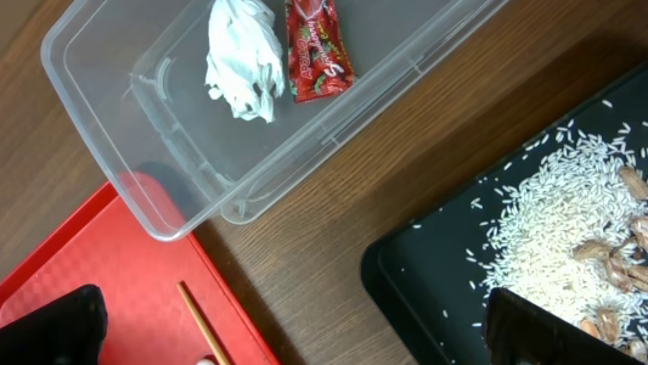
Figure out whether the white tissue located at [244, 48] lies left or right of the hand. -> Left.
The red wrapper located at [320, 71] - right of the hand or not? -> Yes.
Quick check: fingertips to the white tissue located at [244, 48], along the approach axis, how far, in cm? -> Approx. 25.3 cm.
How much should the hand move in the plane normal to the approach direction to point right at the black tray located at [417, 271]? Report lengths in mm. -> 95 mm right, then 134 mm down.
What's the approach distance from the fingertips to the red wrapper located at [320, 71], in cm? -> Approx. 23.5 cm.
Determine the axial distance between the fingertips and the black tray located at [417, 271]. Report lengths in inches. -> Approx. 6.7 in.
